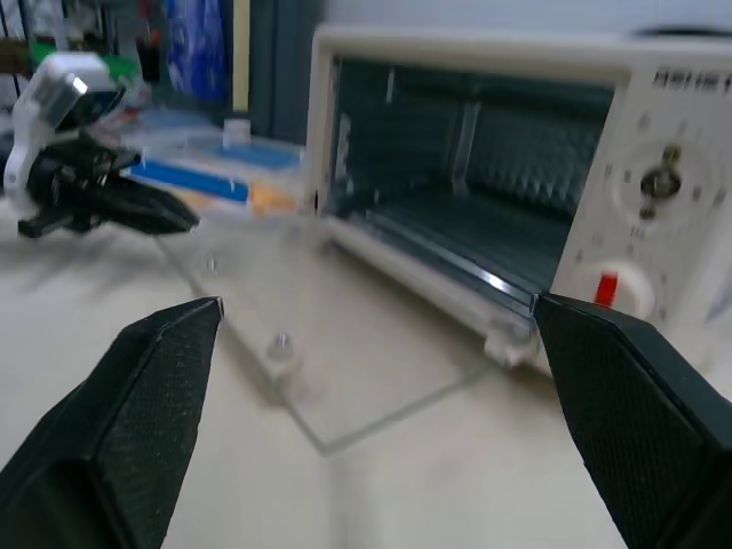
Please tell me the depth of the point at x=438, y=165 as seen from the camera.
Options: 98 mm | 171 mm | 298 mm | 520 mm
520 mm
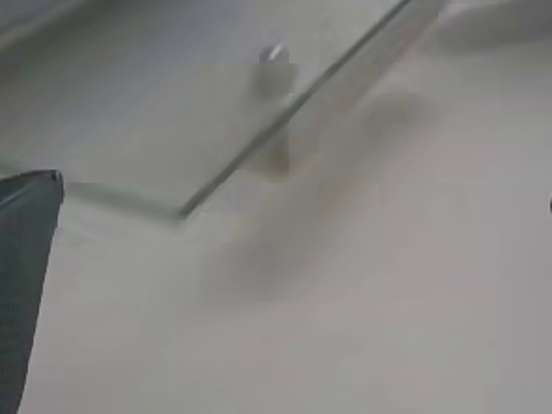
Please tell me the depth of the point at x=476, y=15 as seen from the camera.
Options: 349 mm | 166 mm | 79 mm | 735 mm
349 mm
